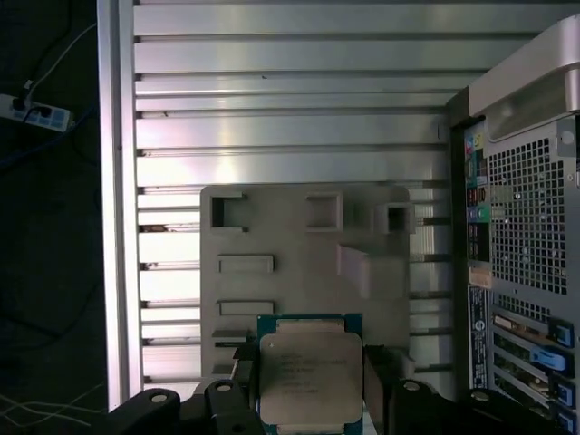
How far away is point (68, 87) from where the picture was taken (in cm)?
117.5

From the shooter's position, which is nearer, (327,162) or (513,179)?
(513,179)

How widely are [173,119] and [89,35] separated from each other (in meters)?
1.096

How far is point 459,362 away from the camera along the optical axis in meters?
0.370

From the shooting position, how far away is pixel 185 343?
1.234ft

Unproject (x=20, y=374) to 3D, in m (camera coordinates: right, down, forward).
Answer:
(-0.893, 0.507, 1.174)

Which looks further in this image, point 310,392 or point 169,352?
point 169,352

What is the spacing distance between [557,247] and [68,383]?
1414 mm

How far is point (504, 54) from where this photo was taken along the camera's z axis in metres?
0.382

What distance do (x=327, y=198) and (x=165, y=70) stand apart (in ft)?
0.710

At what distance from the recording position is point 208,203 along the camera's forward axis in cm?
33.0

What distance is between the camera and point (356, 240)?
37.4cm

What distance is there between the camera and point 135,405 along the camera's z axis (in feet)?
0.313

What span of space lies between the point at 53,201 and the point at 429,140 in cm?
120.6

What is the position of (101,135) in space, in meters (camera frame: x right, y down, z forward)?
(-0.196, -0.090, 0.371)

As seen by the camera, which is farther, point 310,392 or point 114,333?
point 114,333

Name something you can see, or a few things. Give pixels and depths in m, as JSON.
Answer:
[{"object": "cpu", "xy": [310, 375], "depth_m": 0.143}, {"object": "grey parts holder", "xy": [299, 239], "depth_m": 0.371}]

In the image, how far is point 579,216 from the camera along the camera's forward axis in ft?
0.746
